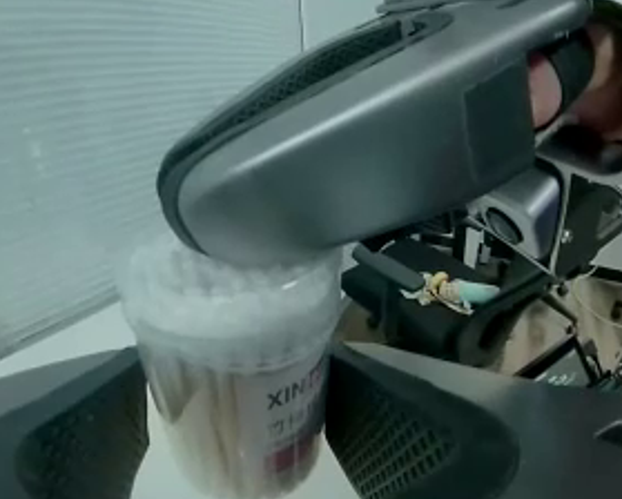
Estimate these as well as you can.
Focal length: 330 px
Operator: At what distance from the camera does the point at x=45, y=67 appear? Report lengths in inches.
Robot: The depth is 15.6 inches.
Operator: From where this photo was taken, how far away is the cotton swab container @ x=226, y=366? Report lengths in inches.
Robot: Approximately 2.7 inches.
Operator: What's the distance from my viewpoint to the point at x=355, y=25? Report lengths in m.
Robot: That's 1.261 metres.
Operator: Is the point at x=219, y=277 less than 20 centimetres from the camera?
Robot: Yep
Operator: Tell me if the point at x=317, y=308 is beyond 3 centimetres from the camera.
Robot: Yep
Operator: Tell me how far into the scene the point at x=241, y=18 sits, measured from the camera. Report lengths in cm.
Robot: It's roughly 73.7 centimetres from the lens.
